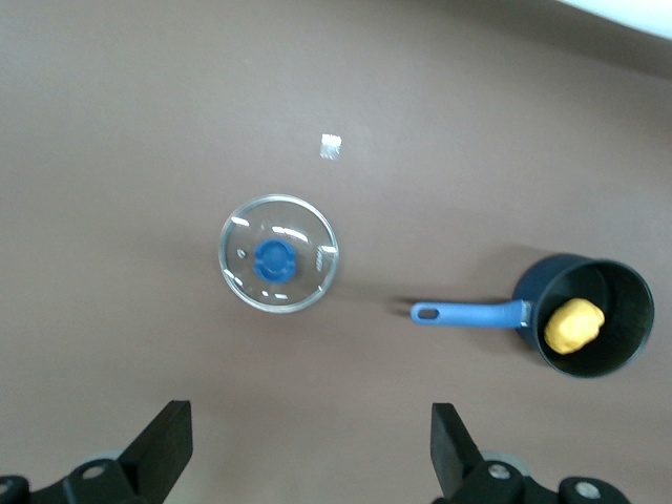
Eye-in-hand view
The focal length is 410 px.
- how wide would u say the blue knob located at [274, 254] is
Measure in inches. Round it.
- ~2 in
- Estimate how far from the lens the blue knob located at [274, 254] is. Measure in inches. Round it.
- ~21 in
